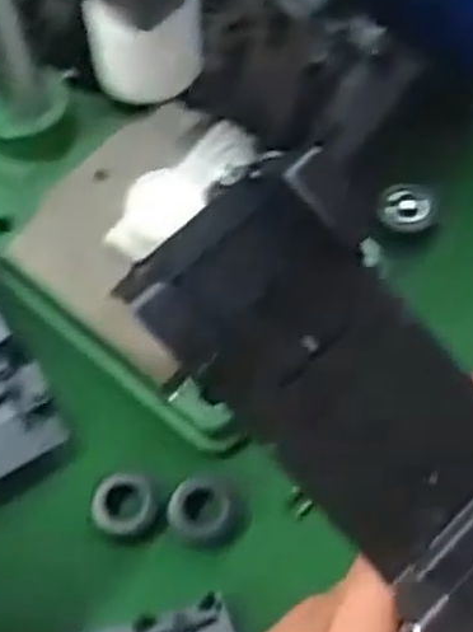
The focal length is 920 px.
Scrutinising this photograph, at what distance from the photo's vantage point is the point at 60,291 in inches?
20.28

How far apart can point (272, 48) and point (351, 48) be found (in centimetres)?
5.0

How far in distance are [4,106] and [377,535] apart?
356mm

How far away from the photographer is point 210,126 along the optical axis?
563 millimetres

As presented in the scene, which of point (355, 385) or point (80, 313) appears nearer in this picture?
point (355, 385)

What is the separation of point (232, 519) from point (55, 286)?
163 mm

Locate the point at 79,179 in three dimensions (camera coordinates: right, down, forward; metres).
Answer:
(-0.093, -0.080, 0.549)

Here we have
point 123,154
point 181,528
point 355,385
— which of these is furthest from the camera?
point 123,154

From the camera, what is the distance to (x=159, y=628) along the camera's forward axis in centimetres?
44.8

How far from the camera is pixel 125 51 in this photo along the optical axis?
366 millimetres

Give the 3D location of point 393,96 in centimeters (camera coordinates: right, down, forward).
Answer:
(8.8, -12.2, 52.9)

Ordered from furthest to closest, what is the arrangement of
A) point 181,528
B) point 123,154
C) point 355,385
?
point 123,154 > point 181,528 > point 355,385

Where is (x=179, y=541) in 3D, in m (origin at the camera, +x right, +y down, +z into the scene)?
(-0.030, 0.121, 0.485)

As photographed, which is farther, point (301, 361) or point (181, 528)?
point (181, 528)

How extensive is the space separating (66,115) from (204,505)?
241mm

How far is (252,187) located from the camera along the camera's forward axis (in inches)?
11.88

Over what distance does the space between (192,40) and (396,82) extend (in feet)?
0.629

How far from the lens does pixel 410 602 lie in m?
0.285

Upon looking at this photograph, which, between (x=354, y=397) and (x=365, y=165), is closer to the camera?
(x=354, y=397)

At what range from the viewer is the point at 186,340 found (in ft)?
0.908

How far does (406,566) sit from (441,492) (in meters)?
0.026

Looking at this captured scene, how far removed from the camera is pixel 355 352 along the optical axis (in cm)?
28.2

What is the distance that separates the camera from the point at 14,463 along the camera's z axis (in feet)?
1.610
